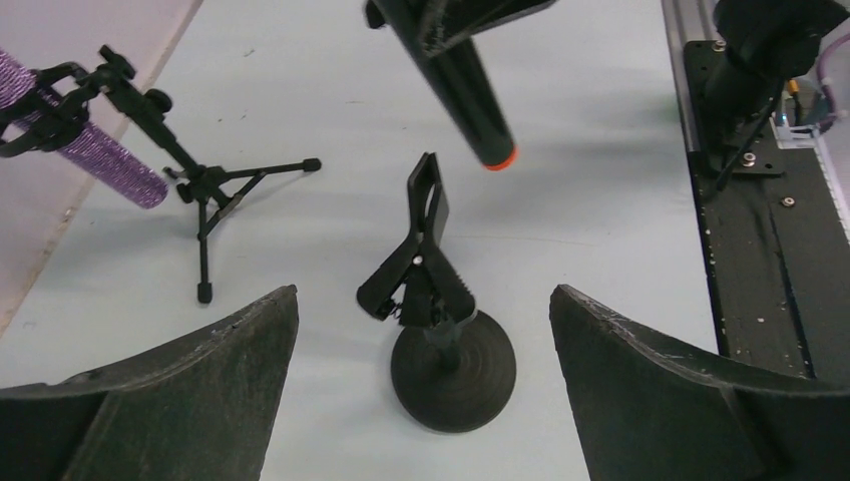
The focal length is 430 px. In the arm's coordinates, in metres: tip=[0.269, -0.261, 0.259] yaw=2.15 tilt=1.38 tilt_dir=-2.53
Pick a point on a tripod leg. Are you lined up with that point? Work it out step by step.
Tripod leg: pixel (204, 288)
Going straight down, the gripper lands at: (438, 333)
Gap right in the picture ≈ -0.261 m
Gap up in the picture ≈ 0.114 m
Picture right, in the arm's axes = (cos(yaw), sin(yaw)) = (cos(2.15), sin(2.15)) = (-0.547, 0.837)
Picture up, in the arm's axes = (-sin(yaw), cos(yaw)) = (-0.837, -0.547)
Move = gap right * picture right + gap up * picture up = -0.261 * (-0.547, 0.837) + 0.114 * (-0.837, -0.547) = (0.047, -0.281) m
Target = tip + move = (0.269, -0.261) + (0.047, -0.281) = (0.316, -0.542) m
Distance to move = sqrt(0.047^2 + (-0.281)^2) = 0.285 m
Lined up (within 0.02 m)? 0.285 >= 0.02, so no
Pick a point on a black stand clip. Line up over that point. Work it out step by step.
Black stand clip: pixel (452, 370)
Going straight down, the gripper lands at: (438, 333)
Gap right in the picture ≈ -0.010 m (as if seen from straight overhead; perspective puts the point's pixel right of the landing spot)
Gap up in the picture ≈ 0.026 m (as if seen from straight overhead; perspective puts the point's pixel below the landing spot)
Picture right, in the arm's axes = (cos(yaw), sin(yaw)) = (cos(2.15), sin(2.15)) = (-0.547, 0.837)
Picture up, in the arm's axes = (-sin(yaw), cos(yaw)) = (-0.837, -0.547)
Move = gap right * picture right + gap up * picture up = -0.010 * (-0.547, 0.837) + 0.026 * (-0.837, -0.547) = (-0.016, -0.023) m
Target = tip + move = (0.269, -0.261) + (-0.016, -0.023) = (0.253, -0.284) m
Distance to move = sqrt((-0.016)^2 + (-0.023)^2) = 0.028 m
Already lined up (within 0.02 m)? 0.028 >= 0.02, so no
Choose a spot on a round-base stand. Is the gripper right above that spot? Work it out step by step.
Round-base stand: pixel (452, 400)
Going straight down, the gripper lands at: (438, 333)
Gap right in the picture ≈ -0.011 m (as if seen from straight overhead; perspective puts the point's pixel right of the landing spot)
Gap up in the picture ≈ 0.003 m
Picture right, in the arm's axes = (cos(yaw), sin(yaw)) = (cos(2.15), sin(2.15)) = (-0.547, 0.837)
Picture up, in the arm's axes = (-sin(yaw), cos(yaw)) = (-0.837, -0.547)
Move = gap right * picture right + gap up * picture up = -0.011 * (-0.547, 0.837) + 0.003 * (-0.837, -0.547) = (0.004, -0.011) m
Target = tip + move = (0.269, -0.261) + (0.004, -0.011) = (0.273, -0.272) m
Distance to move = sqrt(0.004^2 + (-0.011)^2) = 0.012 m
Lined up (within 0.02 m)? 0.012 < 0.02, so yes
